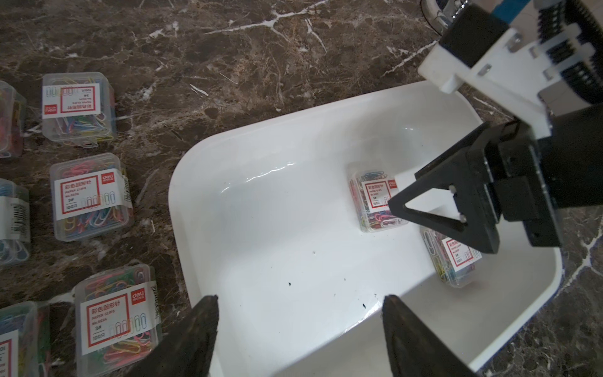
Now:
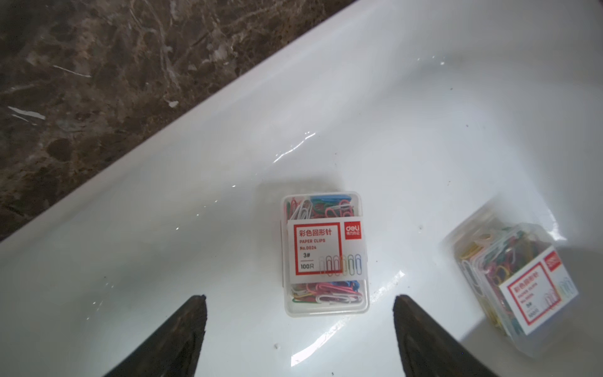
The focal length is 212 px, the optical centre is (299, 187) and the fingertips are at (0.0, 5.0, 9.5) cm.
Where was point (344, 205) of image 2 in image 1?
[382, 175]
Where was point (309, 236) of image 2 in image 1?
[373, 188]
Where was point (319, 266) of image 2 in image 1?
[382, 203]
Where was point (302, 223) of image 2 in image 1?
[368, 182]
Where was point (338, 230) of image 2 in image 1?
[386, 184]
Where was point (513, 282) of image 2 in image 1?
[449, 240]
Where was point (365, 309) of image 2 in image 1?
[402, 227]
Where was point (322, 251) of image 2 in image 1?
[381, 195]
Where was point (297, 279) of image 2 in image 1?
[373, 210]
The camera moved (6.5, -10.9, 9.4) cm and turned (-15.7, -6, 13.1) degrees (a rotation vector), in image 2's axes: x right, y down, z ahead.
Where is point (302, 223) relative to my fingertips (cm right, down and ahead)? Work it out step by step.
In image 1: (368, 182)
Lens distortion: small
Without the rotation = (368, 182) rotated by (15.7, 6, -13.1) degrees = (388, 101)
Shift in y = 101 - 223 = -122 px
Pixels from centre = 101 - 187 = -86 px
Depth = (focal length * move down - pixels from centre * move ahead) / shift = (212 * (-10.9) - (-86) * 9.4) / (-122) = (-2310.8 - (-808.4)) / (-122) = -1502.4 / (-122) = 12.3 cm
Right of the camera ~ 0.2 cm
Down from the camera ~ 1.9 cm
From the fingertips = (right, down, depth) - fingertips = (0.2, 1.9, 12.3) - (0.0, 5.0, 9.5) = (0.2, -3.1, 2.8) cm
If I closed now, would that point be between the fingertips? no
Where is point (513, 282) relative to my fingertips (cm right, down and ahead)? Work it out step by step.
In image 1: (449, 240)
Lens distortion: small
Without the rotation = (449, 240) rotated by (15.7, 6, -13.1) degrees = (486, 143)
Shift in y = 143 - 282 = -139 px
Pixels from centre = 143 - 187 = -44 px
Depth = (focal length * move down - pixels from centre * move ahead) / shift = (212 * (-10.9) - (-44) * 9.4) / (-139) = (-2310.8 - (-413.6)) / (-139) = -1897.2 / (-139) = 13.6 cm
Right of the camera ~ 13.8 cm
Down from the camera ~ 5.7 cm
From the fingertips = (right, down, depth) - fingertips = (13.8, 5.7, 13.6) - (0.0, 5.0, 9.5) = (13.8, 0.7, 4.1) cm
If I closed now, would that point be between the fingertips? no
